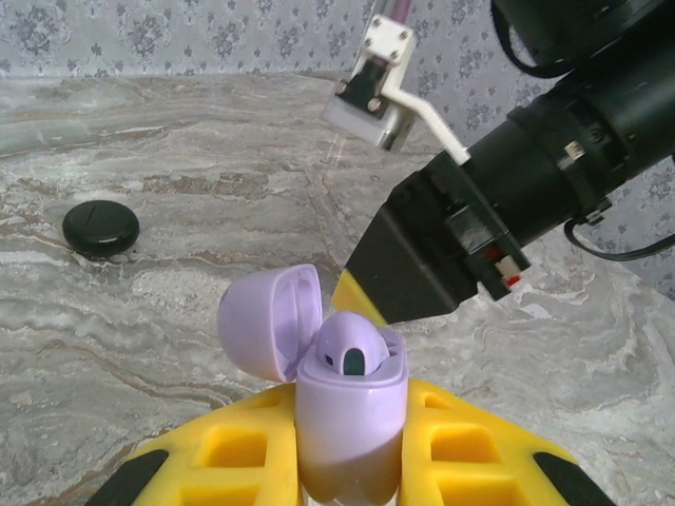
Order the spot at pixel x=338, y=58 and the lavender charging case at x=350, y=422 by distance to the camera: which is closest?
The lavender charging case at x=350, y=422.

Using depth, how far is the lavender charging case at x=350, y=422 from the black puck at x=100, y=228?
28.5 centimeters.

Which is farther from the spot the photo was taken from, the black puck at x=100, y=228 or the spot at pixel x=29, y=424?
The black puck at x=100, y=228.

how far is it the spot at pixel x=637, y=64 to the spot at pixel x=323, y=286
25.2 centimeters.

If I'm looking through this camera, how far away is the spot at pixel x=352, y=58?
79.0 centimeters.

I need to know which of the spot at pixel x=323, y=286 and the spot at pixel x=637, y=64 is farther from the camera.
The spot at pixel x=323, y=286.

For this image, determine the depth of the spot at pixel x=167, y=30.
51.5 centimeters.

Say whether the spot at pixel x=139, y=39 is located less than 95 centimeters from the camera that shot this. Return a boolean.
True

